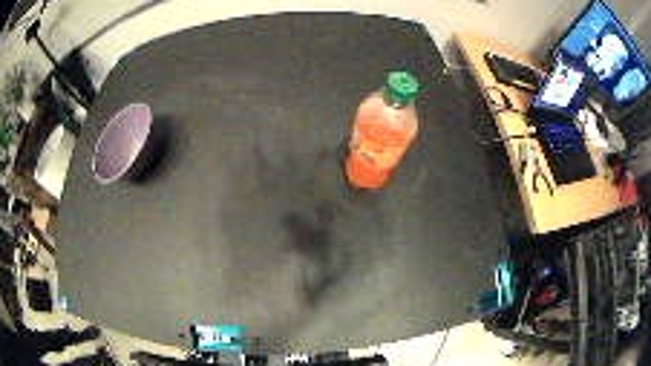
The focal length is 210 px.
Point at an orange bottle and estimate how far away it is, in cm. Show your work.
Pixel: (387, 125)
Edge pixels: (356, 125), (412, 136)
Size in pixels = √((412 − 356)² + (136 − 125)²) = 57 px
Real size ≈ 6.5 cm
Depth = focal length × real size ÷ size in pixels = 210 × 6.5 ÷ 57 = 23.9 cm
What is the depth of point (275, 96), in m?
0.465
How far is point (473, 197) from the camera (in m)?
0.412
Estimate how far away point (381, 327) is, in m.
0.303
